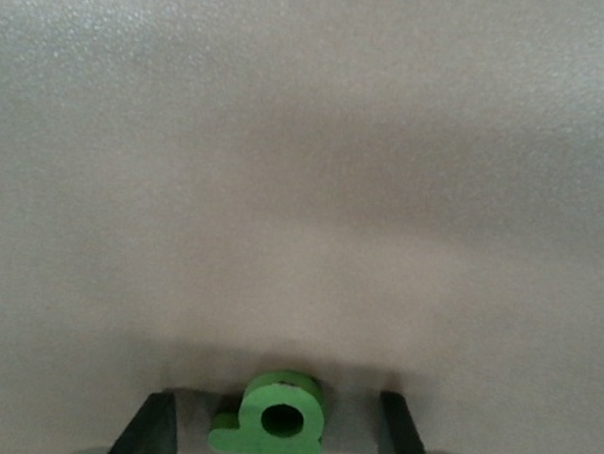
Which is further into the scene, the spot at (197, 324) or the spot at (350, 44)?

the spot at (197, 324)

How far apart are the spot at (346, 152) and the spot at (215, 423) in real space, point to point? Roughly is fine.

84 mm

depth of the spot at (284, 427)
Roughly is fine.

149 mm

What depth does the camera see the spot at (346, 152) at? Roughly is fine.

133 mm

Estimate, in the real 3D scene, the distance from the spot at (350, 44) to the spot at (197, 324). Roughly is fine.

84 mm

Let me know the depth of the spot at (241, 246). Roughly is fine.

141 mm

